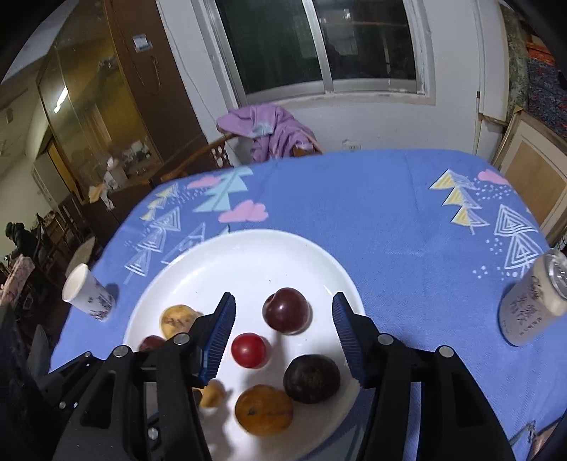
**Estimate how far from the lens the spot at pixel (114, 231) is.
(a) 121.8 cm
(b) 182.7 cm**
(a) 121.8 cm

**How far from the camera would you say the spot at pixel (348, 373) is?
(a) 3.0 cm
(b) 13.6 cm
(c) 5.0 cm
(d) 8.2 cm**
(b) 13.6 cm

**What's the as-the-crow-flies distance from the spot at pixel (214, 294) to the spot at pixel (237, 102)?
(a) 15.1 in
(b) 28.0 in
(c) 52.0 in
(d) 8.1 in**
(c) 52.0 in

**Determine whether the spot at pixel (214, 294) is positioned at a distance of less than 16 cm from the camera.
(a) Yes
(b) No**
(b) No

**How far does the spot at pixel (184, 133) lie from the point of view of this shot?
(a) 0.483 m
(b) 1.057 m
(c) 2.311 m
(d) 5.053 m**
(b) 1.057 m

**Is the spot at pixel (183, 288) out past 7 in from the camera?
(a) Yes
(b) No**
(a) Yes

